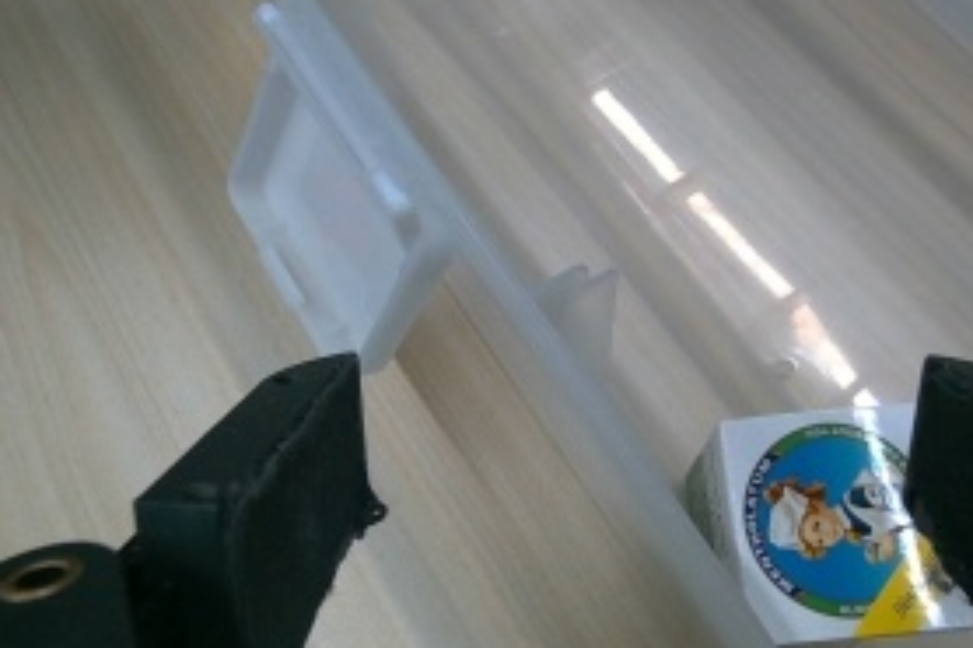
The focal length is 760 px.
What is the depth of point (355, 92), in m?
0.145
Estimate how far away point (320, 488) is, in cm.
8.1
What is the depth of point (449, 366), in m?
0.236
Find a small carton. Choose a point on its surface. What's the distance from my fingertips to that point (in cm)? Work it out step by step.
Where the fingertips would meet: at (629, 397), depth: about 11.2 cm
Small carton: at (796, 506), depth: about 15.0 cm
Forward = object depth - fingertip depth = 15.0 - 11.2 = 3.8 cm
Right of the fingertips: about 3.6 cm
Down from the fingertips: about 2.4 cm
Distance = sqrt(forward^2 + right^2 + down^2) = sqrt(3.8^2 + 3.6^2 + 2.4^2) = 5.8 cm
